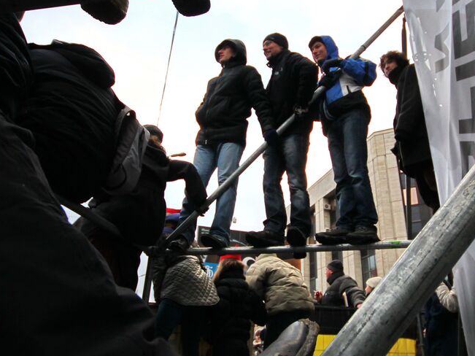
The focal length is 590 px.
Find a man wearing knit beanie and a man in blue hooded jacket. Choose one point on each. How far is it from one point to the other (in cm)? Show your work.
Man wearing knit beanie: at (290, 146), depth: about 479.4 cm
Man in blue hooded jacket: at (347, 142), depth: about 436.3 cm
Offset in the image plane: about 39.9 cm
Depth offset = 479.4 - 436.3 = 43.1 cm
Total distance = sqrt(offset in the image plane^2 + depth offset^2) = sqrt(39.9^2 + 43.1^2) = 58.7 cm
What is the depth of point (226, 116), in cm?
507.1
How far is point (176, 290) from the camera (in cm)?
435.2
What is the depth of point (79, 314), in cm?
86.4
